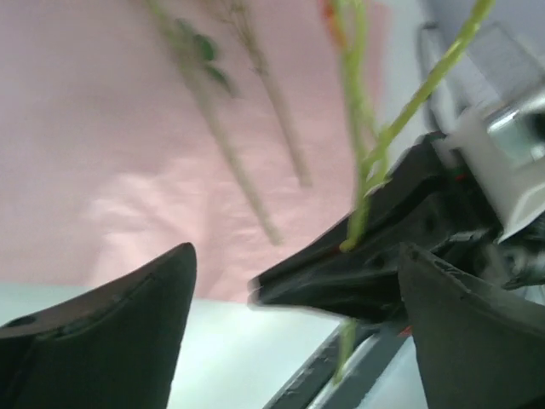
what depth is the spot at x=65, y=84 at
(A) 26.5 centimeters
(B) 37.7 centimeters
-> (B) 37.7 centimeters
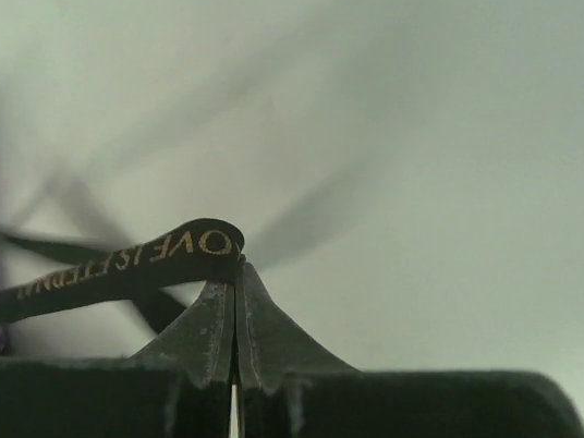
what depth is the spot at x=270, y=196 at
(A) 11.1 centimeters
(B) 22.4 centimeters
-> (B) 22.4 centimeters
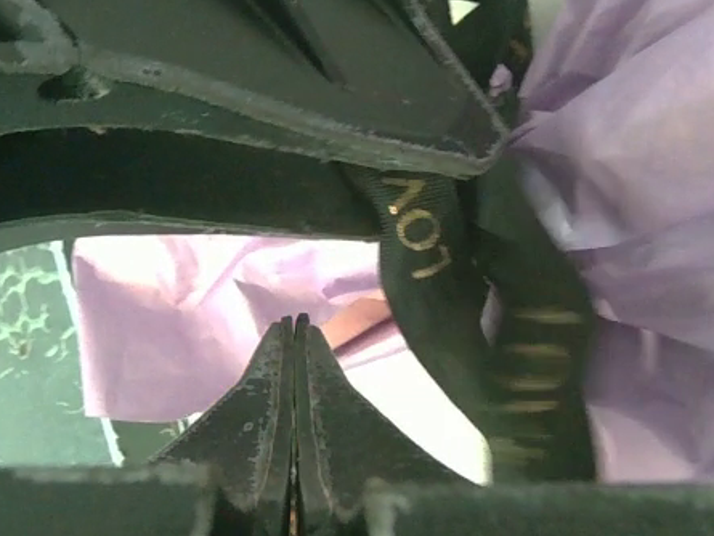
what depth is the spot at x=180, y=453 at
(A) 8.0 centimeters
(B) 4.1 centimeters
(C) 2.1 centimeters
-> (A) 8.0 centimeters
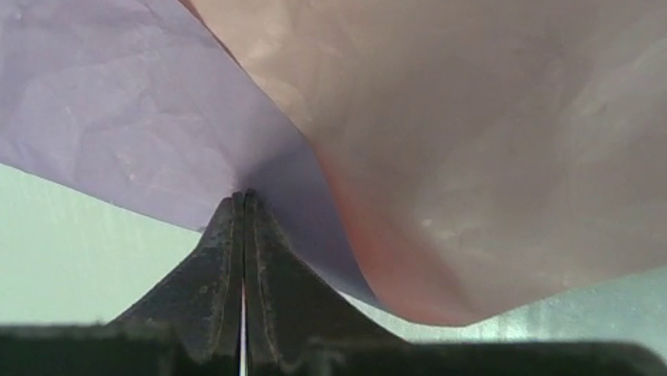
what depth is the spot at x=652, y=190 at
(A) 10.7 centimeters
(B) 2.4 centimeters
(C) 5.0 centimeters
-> (A) 10.7 centimeters
